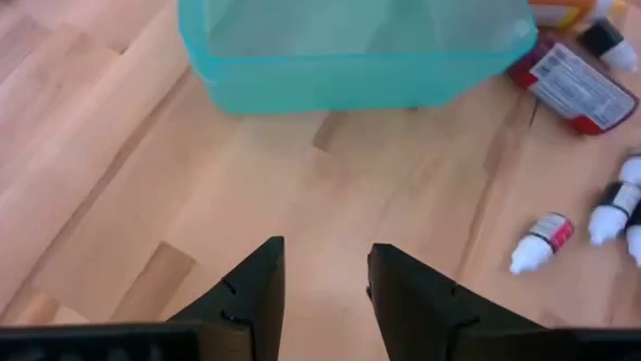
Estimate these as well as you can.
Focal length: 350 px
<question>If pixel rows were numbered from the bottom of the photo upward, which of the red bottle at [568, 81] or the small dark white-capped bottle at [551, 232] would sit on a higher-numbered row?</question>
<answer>the red bottle</answer>
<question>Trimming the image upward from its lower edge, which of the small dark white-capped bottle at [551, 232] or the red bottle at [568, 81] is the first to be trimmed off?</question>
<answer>the small dark white-capped bottle</answer>
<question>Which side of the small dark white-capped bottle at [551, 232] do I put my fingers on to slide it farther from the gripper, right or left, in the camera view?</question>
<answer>left</answer>
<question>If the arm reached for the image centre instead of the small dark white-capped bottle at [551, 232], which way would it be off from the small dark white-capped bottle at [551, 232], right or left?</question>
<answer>left</answer>
